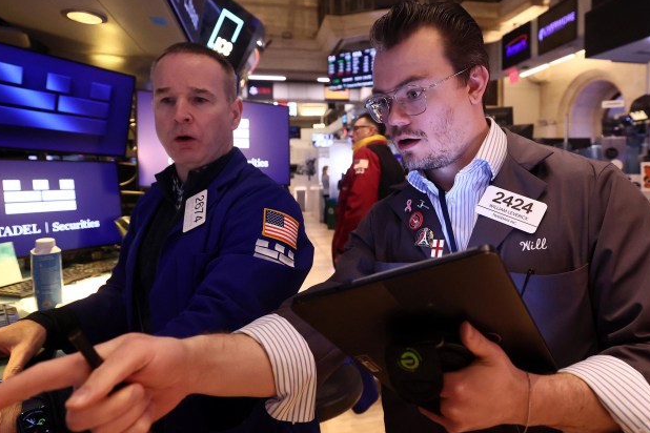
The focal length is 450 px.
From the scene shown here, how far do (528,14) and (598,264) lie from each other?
10149 millimetres

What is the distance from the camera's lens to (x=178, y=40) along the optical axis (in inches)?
107

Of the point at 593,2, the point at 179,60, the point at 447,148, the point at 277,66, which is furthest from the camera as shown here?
the point at 277,66

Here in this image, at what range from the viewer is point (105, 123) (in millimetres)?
2424

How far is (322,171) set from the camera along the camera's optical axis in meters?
11.8

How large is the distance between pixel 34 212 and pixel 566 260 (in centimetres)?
208

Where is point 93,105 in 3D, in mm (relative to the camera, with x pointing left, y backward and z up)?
(1189, -2321, 568)

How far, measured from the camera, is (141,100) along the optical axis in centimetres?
261

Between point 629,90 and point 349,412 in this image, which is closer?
point 349,412

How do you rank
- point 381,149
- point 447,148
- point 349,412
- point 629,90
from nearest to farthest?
point 447,148 → point 349,412 → point 381,149 → point 629,90

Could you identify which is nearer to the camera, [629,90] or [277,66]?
[629,90]

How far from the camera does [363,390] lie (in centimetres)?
147

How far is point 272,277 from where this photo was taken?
3.56 feet

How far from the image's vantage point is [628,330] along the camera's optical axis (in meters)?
0.77

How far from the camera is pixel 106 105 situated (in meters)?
2.38

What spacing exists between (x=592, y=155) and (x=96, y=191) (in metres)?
5.04

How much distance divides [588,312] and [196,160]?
3.62ft

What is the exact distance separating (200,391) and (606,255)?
2.54 feet

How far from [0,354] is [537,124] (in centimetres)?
1310

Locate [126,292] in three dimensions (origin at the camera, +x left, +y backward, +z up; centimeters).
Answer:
(58, -130, -22)

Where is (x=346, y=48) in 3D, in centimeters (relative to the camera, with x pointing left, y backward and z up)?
(-52, -1107, 408)

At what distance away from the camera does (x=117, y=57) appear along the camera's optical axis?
2.99m

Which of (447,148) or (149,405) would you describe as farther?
(447,148)
